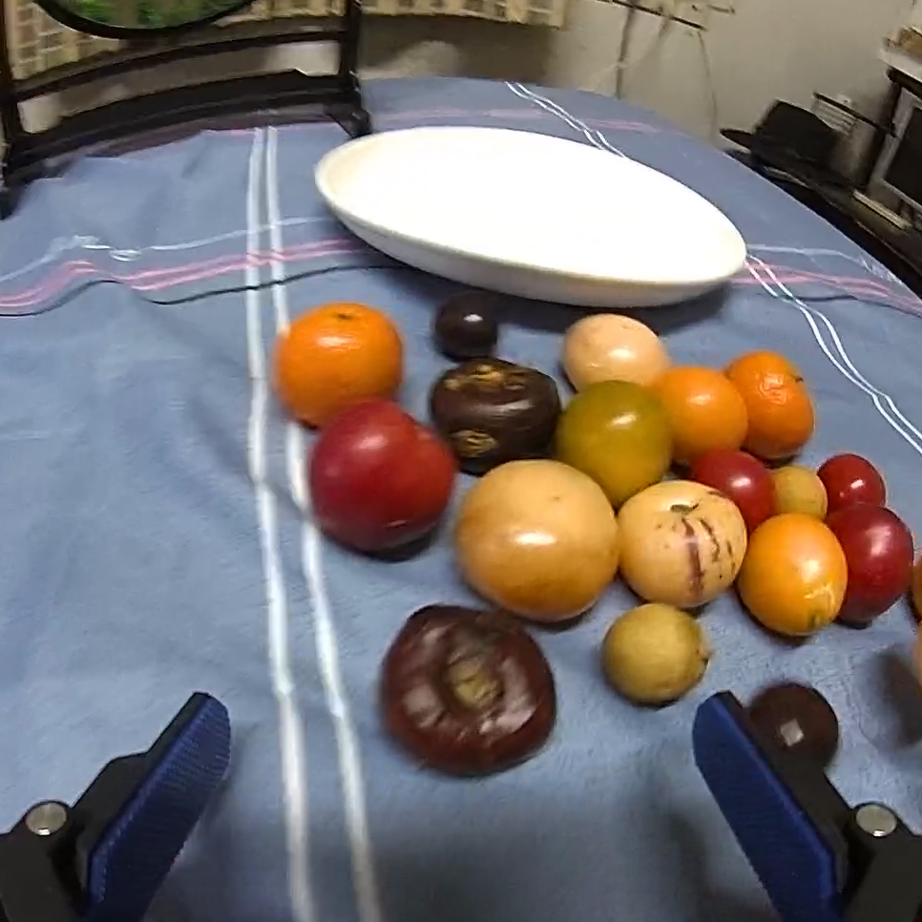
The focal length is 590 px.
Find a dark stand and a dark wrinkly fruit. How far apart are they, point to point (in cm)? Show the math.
Dark stand: at (282, 90), depth ≈ 43.3 cm
Dark wrinkly fruit: at (468, 684), depth ≈ 13.0 cm
Offset in the image plane ≈ 49.5 cm
Depth offset = 43.3 - 13.0 = 30.3 cm
Straight-line distance = √(offset in the image plane² + depth offset²) = √(49.5² + 30.3²) = 58.0 cm
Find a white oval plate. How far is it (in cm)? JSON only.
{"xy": [526, 215], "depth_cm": 33.4}
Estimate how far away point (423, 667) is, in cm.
13.1
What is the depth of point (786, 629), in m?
0.153
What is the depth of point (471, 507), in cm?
15.7
